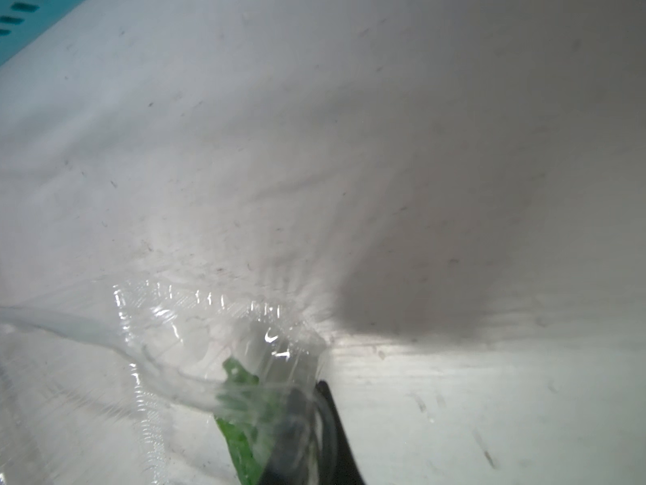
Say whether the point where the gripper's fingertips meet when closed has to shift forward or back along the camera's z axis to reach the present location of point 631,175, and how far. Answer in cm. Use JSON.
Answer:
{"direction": "back", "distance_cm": 2.2}

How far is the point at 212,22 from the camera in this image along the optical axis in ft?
0.305

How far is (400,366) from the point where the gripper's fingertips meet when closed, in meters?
0.038

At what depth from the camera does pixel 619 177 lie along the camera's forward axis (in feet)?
0.244

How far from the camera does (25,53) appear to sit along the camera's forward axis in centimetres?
12.0

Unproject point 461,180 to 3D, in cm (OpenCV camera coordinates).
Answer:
(4.2, -1.7, 8.5)

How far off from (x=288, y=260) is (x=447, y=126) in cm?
7.0

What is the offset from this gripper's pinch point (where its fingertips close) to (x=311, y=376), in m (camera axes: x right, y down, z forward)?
(-0.001, 0.006, 0.027)

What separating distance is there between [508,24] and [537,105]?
0.068 ft

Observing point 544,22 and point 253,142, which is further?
point 253,142

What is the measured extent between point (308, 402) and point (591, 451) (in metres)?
0.098

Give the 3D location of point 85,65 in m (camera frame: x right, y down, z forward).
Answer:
(-0.104, -0.072, 0.113)

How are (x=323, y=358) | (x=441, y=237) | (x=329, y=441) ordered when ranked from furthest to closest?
(x=323, y=358) > (x=441, y=237) > (x=329, y=441)

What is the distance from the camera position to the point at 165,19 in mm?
97

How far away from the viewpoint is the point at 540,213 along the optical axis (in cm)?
8.1

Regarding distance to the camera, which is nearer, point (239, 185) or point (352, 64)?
point (352, 64)

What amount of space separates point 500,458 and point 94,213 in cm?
20.8

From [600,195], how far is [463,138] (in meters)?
0.037

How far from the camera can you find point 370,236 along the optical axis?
0.321ft

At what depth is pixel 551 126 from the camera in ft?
0.247

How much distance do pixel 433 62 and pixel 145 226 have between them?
0.132 meters

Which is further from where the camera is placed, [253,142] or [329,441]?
[253,142]

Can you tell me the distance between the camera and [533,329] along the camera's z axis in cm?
9.1

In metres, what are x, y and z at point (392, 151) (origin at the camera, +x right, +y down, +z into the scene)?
(0.022, -0.027, 0.088)

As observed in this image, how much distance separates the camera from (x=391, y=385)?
11.3 centimetres

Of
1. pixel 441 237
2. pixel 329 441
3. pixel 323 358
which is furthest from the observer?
pixel 323 358

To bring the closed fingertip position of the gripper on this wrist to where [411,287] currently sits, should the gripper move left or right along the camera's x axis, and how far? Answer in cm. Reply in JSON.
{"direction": "right", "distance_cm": 3.6}
